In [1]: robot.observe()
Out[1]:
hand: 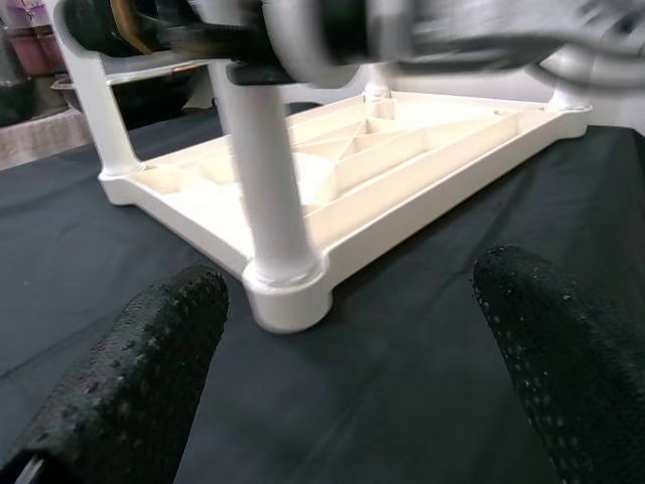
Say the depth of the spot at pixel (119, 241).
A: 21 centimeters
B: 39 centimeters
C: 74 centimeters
B
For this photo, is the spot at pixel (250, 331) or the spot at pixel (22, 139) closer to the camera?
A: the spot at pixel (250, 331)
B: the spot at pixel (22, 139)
A
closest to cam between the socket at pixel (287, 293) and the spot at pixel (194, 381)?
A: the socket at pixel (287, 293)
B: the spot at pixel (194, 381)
B
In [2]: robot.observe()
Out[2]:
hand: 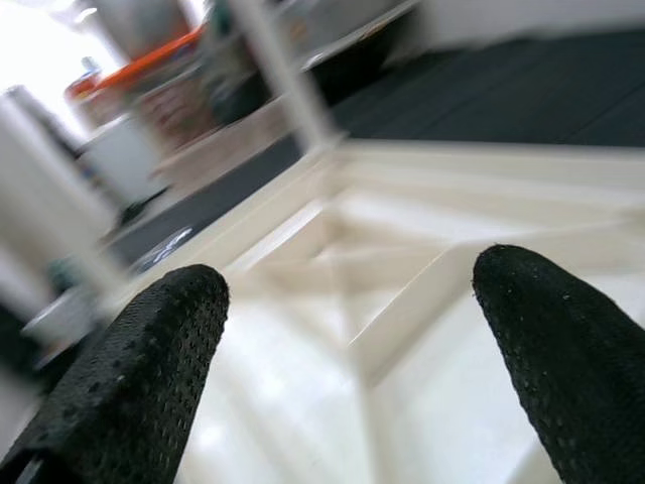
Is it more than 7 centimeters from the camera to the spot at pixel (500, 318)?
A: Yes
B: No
A
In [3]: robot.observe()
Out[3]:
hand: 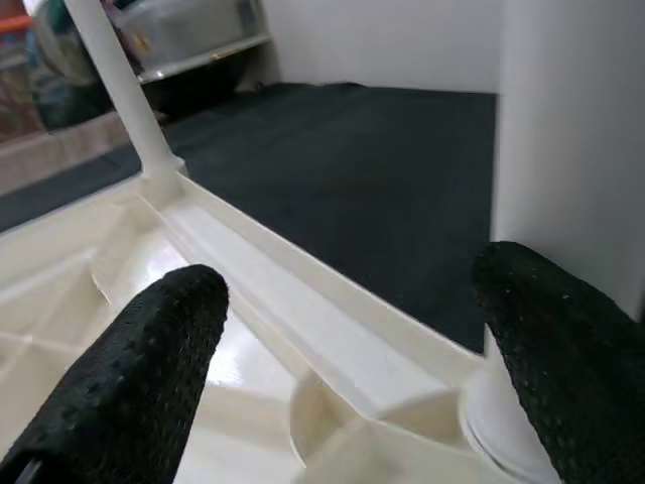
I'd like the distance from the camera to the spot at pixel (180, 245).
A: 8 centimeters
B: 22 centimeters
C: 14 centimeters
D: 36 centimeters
D
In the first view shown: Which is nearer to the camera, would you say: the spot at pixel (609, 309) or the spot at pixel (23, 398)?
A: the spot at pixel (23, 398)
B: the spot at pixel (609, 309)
B
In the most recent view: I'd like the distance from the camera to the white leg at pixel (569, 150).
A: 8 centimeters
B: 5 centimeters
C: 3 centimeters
A
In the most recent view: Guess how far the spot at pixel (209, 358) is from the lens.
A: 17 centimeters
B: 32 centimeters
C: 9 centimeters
C
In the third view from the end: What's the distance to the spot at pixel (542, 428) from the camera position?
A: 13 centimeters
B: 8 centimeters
B
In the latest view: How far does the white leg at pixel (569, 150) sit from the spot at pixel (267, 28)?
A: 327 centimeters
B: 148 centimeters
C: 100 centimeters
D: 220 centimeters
C
